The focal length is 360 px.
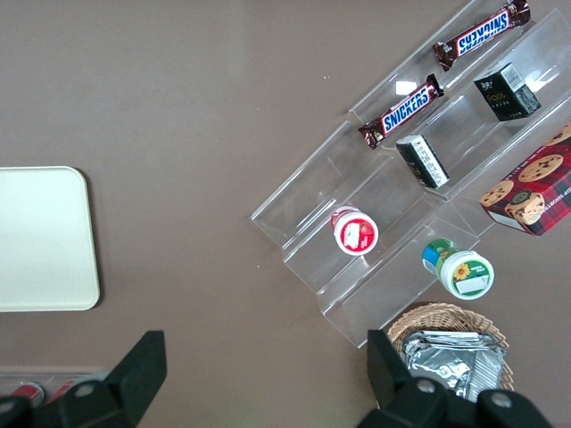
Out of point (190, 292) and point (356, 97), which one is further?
point (190, 292)

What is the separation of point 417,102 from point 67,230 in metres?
0.595

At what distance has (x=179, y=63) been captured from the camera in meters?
0.562

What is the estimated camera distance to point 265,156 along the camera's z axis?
0.585m

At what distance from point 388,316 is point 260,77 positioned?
1.377 ft

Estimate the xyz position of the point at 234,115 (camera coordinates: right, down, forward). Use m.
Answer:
(-0.092, -0.156, 0.574)

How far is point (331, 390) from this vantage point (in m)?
0.657

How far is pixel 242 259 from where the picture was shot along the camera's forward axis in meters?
0.614

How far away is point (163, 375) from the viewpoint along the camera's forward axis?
138 millimetres

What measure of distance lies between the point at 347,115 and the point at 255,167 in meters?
0.172

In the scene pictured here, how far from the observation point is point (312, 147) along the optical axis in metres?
0.581

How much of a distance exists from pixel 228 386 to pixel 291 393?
0.380 feet

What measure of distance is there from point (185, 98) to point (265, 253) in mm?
287

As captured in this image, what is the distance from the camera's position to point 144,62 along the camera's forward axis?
0.562 meters

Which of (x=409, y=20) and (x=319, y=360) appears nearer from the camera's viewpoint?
(x=409, y=20)

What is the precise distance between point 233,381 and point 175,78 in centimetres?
53.6

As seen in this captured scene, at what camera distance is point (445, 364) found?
58.9 cm

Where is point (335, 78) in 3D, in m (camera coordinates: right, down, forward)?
(0.071, -0.213, 0.565)

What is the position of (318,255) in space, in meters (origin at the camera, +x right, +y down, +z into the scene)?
(0.045, 0.074, 0.593)

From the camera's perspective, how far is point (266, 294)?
0.624 m

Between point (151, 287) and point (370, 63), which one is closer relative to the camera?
point (370, 63)
